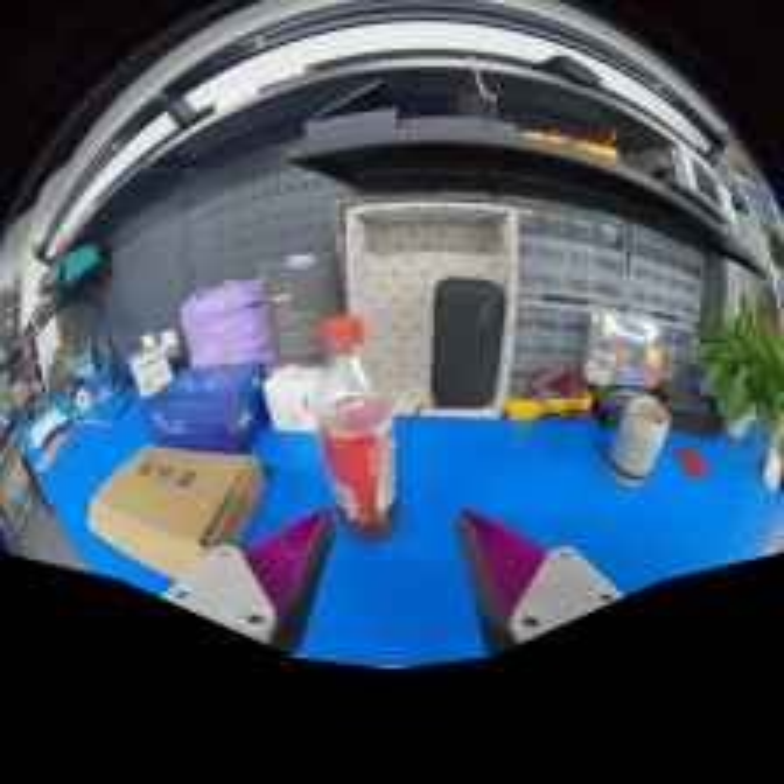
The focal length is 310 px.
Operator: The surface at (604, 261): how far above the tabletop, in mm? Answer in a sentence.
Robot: It's 285 mm up.
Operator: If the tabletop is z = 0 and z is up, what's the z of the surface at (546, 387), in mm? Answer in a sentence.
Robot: Its height is 48 mm.
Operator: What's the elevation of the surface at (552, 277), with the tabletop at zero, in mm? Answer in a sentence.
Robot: It's 239 mm up.
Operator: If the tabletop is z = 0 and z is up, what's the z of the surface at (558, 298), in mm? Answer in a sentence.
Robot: It's 200 mm up.
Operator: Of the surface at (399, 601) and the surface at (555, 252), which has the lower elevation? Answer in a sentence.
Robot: The surface at (399, 601) is lower.
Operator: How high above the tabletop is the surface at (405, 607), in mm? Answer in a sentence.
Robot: Its height is 0 mm.
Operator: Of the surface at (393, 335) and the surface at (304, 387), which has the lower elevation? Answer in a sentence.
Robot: The surface at (304, 387) is lower.
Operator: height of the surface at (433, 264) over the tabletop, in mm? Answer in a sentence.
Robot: Its height is 250 mm.
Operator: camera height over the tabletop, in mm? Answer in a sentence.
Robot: It's 284 mm up.
